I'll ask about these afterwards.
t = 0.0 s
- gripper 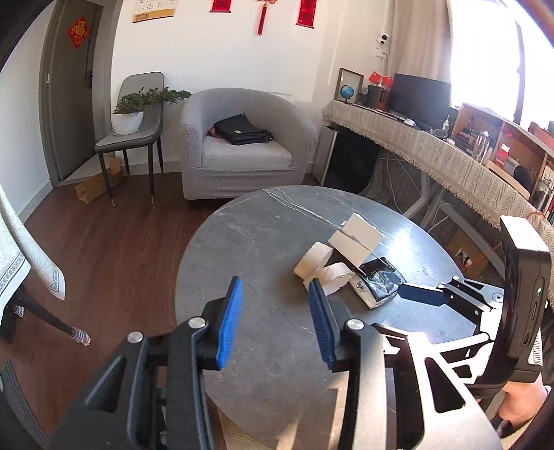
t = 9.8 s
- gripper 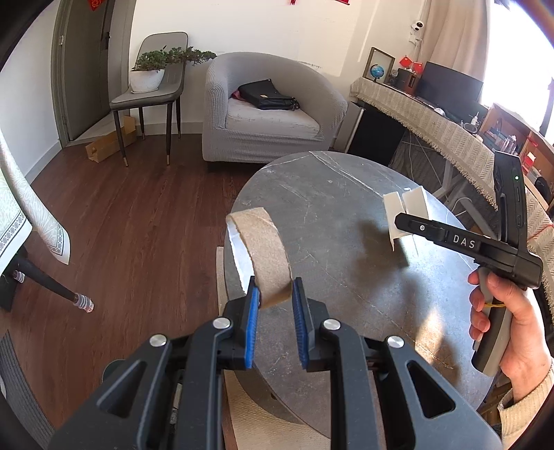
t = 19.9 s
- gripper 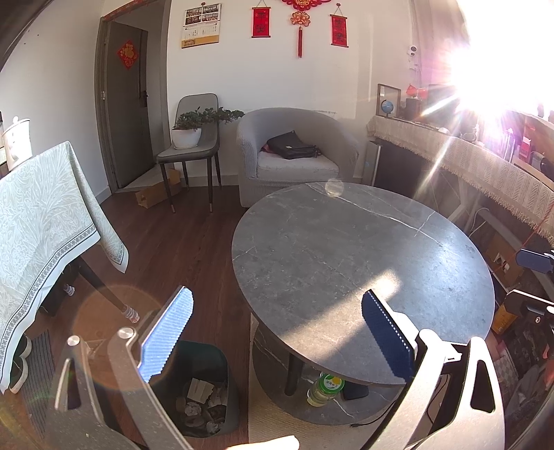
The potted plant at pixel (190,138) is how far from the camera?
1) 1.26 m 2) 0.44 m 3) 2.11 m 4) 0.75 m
1)

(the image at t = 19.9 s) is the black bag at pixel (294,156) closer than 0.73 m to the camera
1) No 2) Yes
1)

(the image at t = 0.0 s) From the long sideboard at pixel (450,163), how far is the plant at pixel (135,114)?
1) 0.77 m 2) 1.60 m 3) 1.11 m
2)

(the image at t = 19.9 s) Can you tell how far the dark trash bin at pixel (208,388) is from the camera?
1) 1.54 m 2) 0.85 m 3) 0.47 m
3)

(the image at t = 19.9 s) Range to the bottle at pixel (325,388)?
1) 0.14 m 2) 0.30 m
2)

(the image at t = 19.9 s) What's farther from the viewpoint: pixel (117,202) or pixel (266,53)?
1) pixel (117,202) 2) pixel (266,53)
1)

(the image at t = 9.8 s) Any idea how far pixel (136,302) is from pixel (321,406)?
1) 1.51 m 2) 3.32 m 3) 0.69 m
3)

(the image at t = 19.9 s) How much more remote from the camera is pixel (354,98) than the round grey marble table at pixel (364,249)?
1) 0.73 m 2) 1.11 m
2)

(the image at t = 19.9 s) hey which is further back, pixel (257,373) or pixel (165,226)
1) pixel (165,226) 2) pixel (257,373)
1)

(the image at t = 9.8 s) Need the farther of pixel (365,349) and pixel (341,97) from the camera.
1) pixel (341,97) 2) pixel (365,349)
1)

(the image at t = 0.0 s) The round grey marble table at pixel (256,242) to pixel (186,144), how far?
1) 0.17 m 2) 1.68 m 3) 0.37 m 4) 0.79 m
4)

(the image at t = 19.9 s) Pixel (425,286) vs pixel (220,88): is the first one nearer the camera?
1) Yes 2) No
1)

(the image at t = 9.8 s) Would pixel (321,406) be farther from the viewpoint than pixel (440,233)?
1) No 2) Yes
1)

